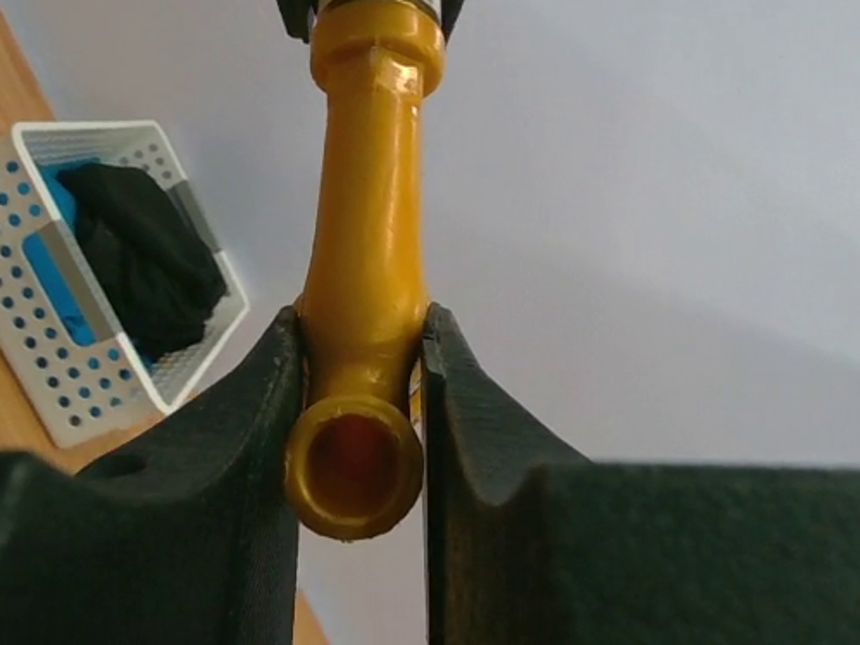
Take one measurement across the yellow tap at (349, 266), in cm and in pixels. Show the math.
Real span ≈ 2.0 cm
Edges: (311, 265), (421, 270)
Span in pixels = √((421 - 311)² + (270 - 265)²) = 110 px
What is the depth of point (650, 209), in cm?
74.9
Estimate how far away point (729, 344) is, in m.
0.768
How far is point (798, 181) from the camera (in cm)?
74.6
